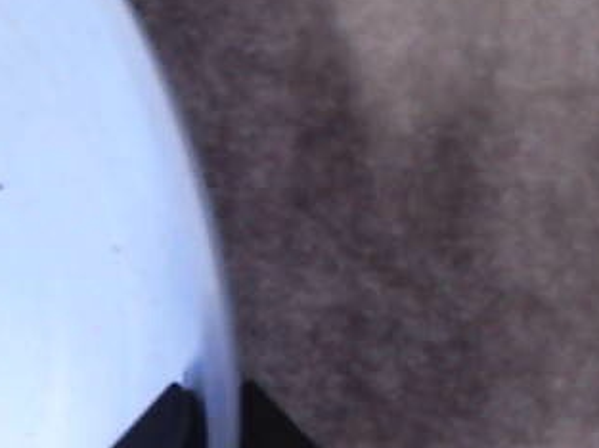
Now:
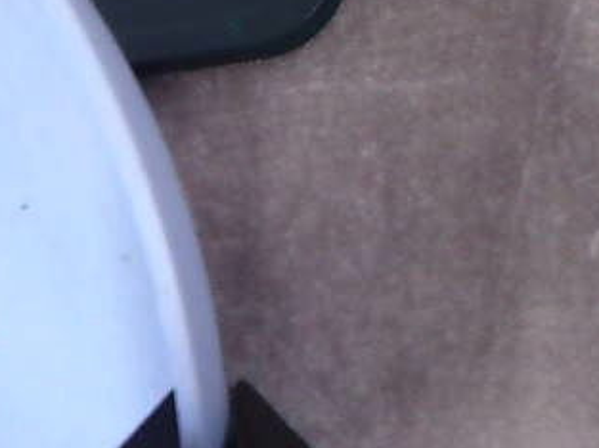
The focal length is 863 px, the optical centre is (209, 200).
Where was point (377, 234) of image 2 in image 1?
out of view
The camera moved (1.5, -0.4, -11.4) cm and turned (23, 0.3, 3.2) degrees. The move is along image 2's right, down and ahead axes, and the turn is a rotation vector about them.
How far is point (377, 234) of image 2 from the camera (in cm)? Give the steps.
Same point in image 1: out of view, so can't triangulate
Depth by eye ≈ 21.2 cm
